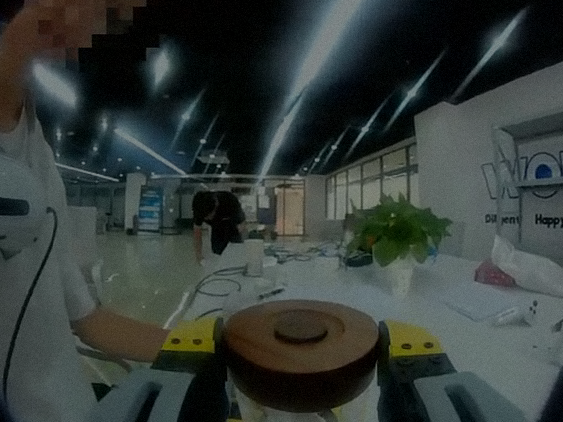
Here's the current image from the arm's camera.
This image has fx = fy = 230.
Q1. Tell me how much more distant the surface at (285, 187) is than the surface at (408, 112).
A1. ~237 centimetres

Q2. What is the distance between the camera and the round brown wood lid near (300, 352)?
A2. ~8 centimetres

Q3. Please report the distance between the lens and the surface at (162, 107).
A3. ~345 centimetres

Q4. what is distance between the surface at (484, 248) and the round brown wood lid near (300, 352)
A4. ~311 centimetres

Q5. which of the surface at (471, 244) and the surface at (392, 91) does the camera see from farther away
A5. the surface at (392, 91)

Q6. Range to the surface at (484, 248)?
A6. ~202 centimetres

